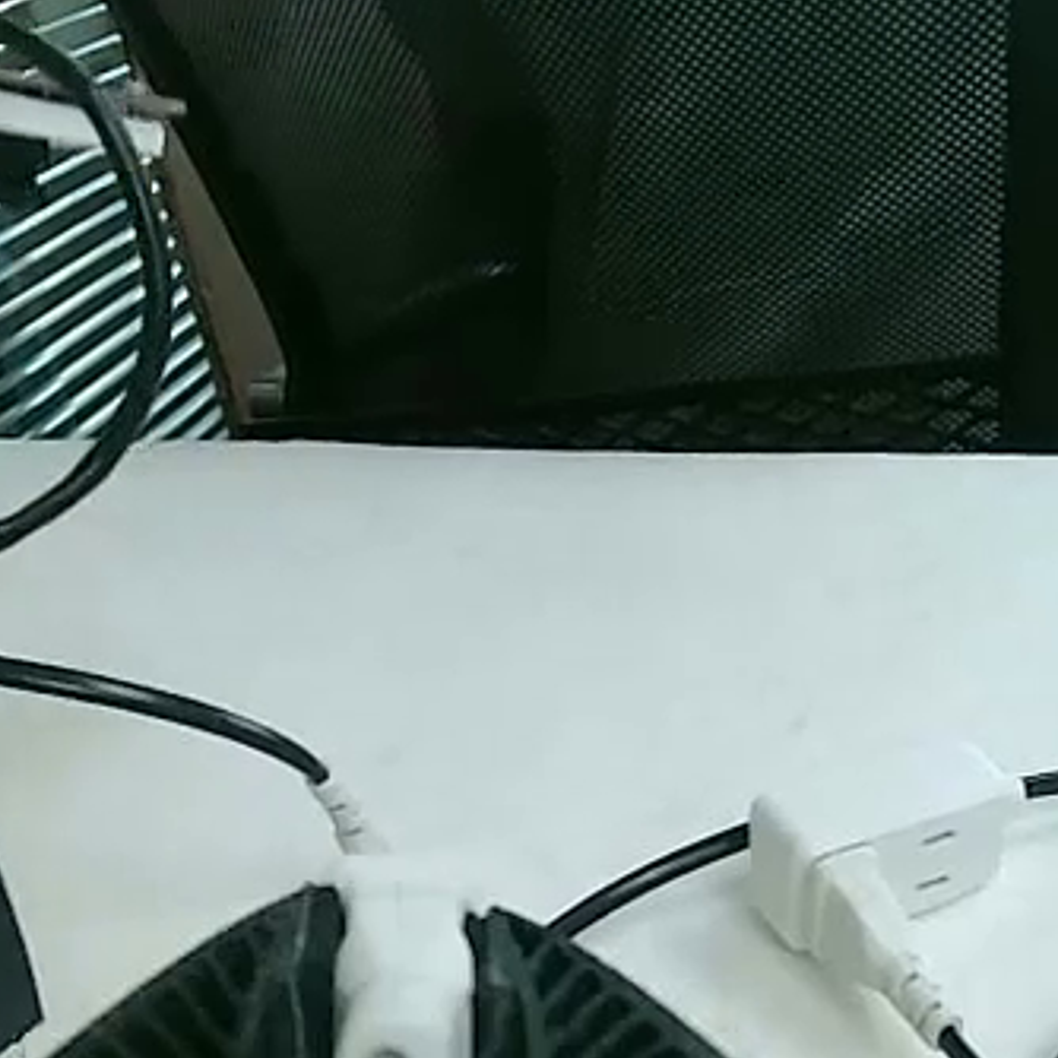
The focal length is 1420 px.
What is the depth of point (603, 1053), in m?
0.108
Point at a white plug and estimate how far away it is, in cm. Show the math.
Position in the image: (863, 841)
Edge pixels: (833, 979), (902, 756)
Span in pixels = sqrt((902 - 833)^2 + (979 - 756)^2) = 233 px
Actual span ≈ 4.8 cm
Distance = focal length * actual span / span in pixels = 1420 * 4.8 / 233 = 29.3 cm
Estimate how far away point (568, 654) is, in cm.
38.7
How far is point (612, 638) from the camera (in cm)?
39.0
